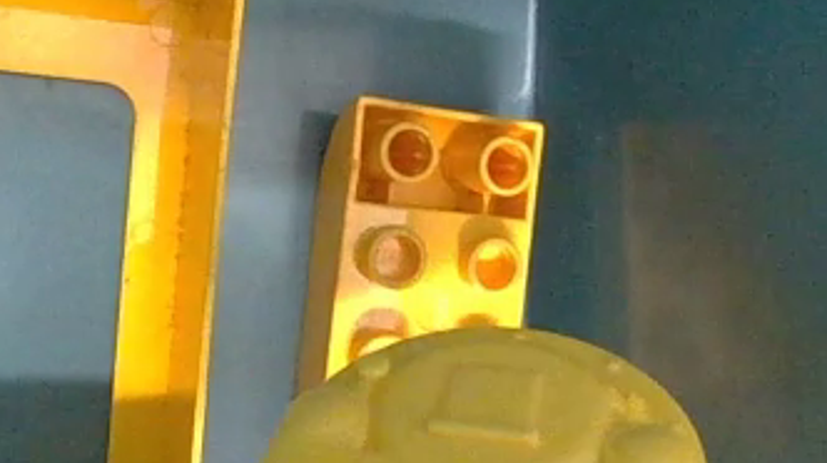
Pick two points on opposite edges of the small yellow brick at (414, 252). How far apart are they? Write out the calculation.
True size: about 3.4 cm
Edge pixels: (315, 241), (528, 265)
Apparent size = sqrt((528 - 315)^2 + (265 - 241)^2) = 214 px
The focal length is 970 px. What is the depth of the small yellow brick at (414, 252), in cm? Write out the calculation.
Distance from the camera = focal length * true size / apparent size = 970 * 3.4 / 214 = 15.4 cm
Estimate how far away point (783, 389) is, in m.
0.12
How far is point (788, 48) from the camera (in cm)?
11.6
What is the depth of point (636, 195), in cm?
14.5
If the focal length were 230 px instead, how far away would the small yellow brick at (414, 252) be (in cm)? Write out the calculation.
Distance from the camera = focal length * true size / apparent size = 230 * 3.4 / 214 = 3.7 cm
